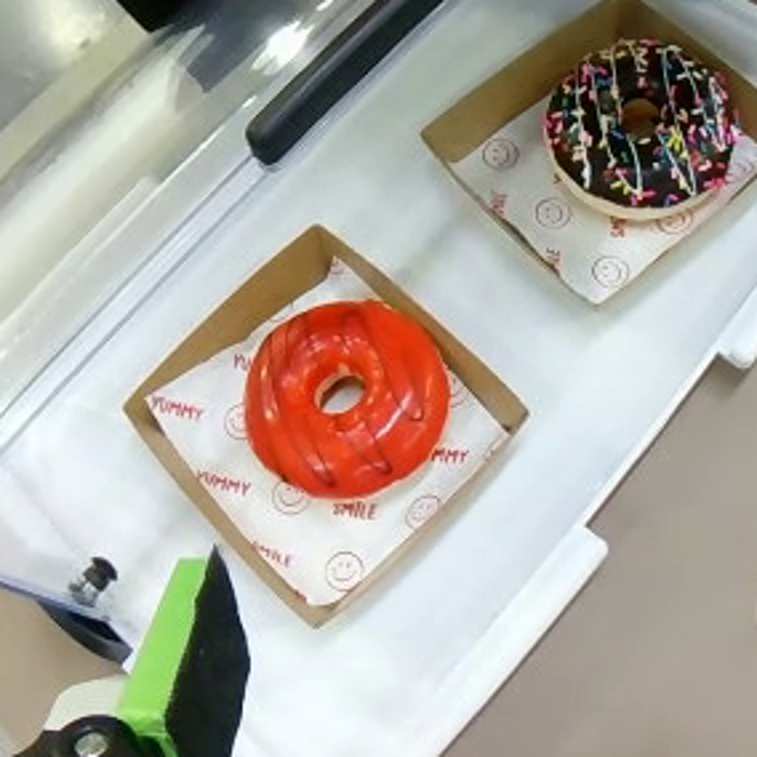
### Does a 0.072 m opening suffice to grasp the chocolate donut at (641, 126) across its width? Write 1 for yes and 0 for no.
0

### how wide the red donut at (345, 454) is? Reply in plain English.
To fit around the red donut at (345, 454), the fingers should spread 0.090 m.

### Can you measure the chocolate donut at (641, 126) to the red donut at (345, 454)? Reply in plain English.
A straight line from the chocolate donut at (641, 126) to the red donut at (345, 454) would be 0.206 m long.

